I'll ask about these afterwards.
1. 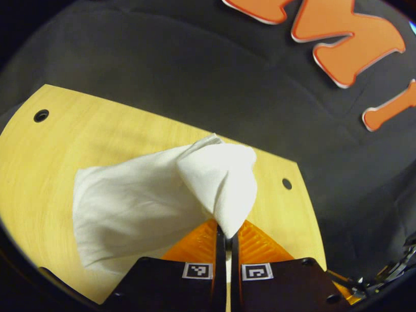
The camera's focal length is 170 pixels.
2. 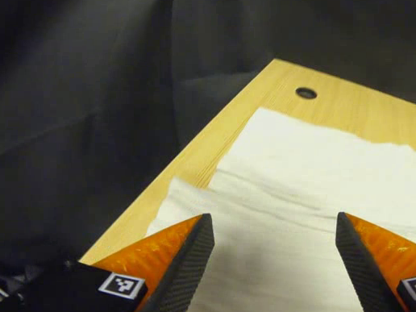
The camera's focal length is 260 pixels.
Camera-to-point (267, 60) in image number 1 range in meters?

About 0.277m

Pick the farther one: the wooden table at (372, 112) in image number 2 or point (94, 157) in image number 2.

Point (94, 157) in image number 2

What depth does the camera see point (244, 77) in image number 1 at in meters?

About 0.333m

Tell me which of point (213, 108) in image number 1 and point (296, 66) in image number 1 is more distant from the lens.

Point (213, 108) in image number 1

